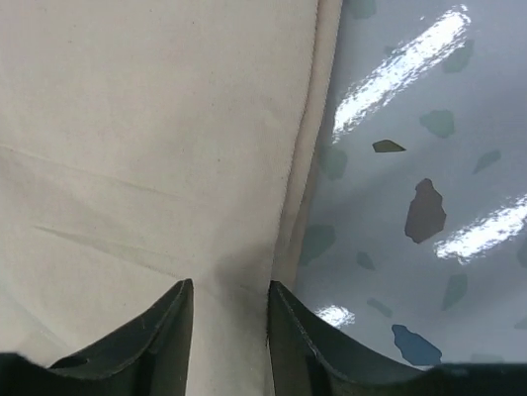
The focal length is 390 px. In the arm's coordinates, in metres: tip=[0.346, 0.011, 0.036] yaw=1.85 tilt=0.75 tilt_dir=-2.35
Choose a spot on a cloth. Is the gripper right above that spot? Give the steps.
Cloth: at (102, 146)
Going straight down, the gripper lands at: (238, 283)
Offset right in the image ≈ -0.074 m
Offset up in the image ≈ 0.054 m
Image right, in the arm's axes = (cos(yaw), sin(yaw)) = (cos(1.85), sin(1.85)) = (-0.276, 0.961)
Image up, in the arm's axes = (-sin(yaw), cos(yaw)) = (-0.961, -0.276)
Move = offset right * image right + offset up * image up = -0.074 * (-0.276, 0.961) + 0.054 * (-0.961, -0.276) = (-0.031, -0.086) m
Target = tip + move = (0.346, 0.011) + (-0.031, -0.086) = (0.315, -0.075) m
Length of the move = sqrt((-0.031)^2 + (-0.086)^2) = 0.091 m
Lined up (within 0.02 m)? 0.091 >= 0.02, so no
